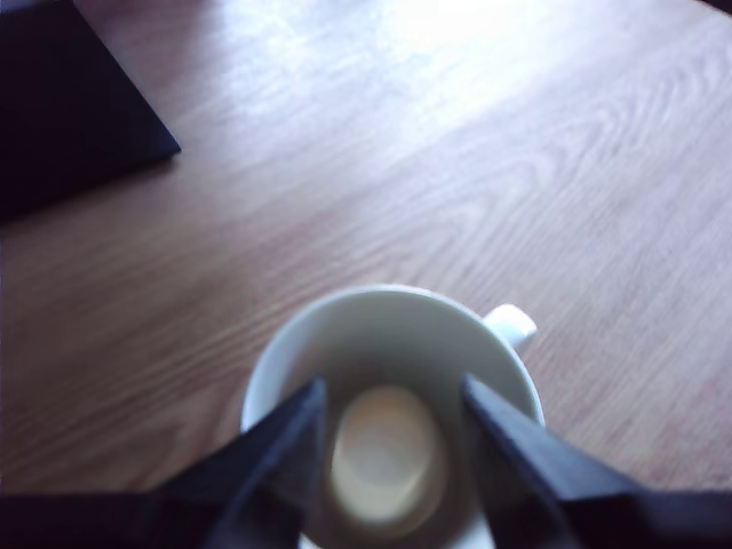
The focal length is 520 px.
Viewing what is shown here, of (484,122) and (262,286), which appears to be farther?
(484,122)

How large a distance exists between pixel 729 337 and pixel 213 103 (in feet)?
0.996

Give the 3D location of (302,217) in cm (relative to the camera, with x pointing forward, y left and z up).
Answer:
(27.1, 3.2, 3.0)

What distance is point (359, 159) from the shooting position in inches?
11.78

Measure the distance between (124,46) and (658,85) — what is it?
0.361m

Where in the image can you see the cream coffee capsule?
[386,456]

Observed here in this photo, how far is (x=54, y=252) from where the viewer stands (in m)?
0.247

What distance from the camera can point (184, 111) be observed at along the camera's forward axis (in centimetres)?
31.0

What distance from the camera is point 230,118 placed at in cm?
31.1

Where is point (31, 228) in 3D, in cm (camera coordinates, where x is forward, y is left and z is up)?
(25.4, 16.2, 2.3)

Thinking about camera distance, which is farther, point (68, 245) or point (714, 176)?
point (714, 176)

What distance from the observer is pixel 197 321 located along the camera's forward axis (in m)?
0.232

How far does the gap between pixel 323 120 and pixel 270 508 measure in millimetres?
260

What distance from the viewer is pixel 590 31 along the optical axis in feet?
1.301

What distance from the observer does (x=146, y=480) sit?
0.194 m

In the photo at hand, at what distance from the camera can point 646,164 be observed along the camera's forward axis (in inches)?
12.35

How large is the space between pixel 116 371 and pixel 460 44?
311 millimetres
